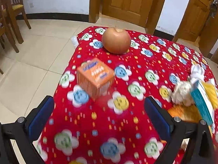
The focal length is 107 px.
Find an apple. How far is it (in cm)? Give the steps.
Location: (116, 40)
Edge pixels: (101, 38), (130, 44)
Span in the image = √((130 − 101)² + (44 − 38)²) = 30 px
Real span ≈ 7.4 cm
Distance from the camera = focal length × real span / span in the image = 107 × 7.4 / 30 = 26.4 cm
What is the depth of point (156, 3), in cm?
111.2
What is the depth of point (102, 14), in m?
1.743
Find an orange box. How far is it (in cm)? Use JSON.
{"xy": [95, 80], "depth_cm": 15.8}
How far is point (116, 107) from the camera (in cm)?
17.9
